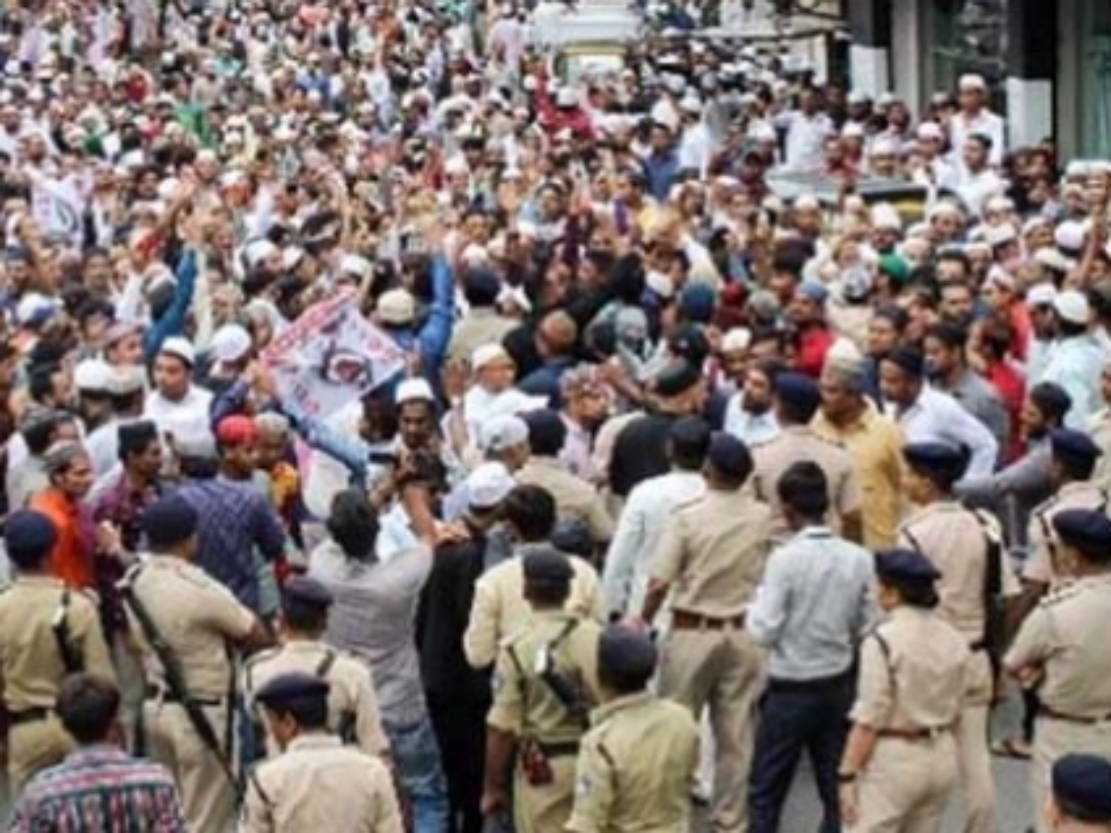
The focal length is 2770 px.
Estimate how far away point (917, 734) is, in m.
8.14
